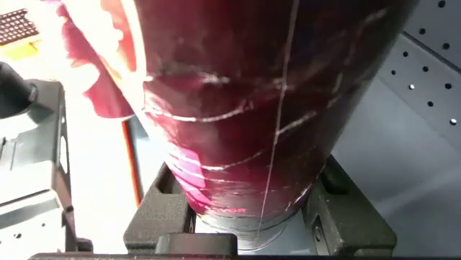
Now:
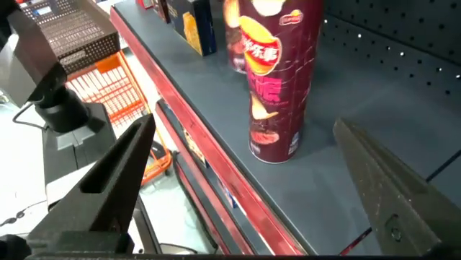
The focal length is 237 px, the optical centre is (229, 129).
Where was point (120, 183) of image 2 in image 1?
on the gripper
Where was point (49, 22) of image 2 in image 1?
out of view
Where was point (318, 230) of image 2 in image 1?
out of view
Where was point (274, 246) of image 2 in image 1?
out of view
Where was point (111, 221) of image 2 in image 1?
on the gripper
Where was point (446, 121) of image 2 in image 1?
out of view
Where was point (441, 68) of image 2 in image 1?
out of view
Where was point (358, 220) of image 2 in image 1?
out of view
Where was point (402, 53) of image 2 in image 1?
out of view
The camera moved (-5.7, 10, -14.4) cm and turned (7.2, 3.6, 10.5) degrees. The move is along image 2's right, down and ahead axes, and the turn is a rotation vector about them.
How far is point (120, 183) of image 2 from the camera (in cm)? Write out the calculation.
Match in image 1: it moves with the camera, so can't triangulate
Estimated depth ~ 8.3 cm
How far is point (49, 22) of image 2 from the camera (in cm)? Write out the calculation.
Match in image 1: out of view, so can't triangulate
Estimated depth ~ 93.7 cm
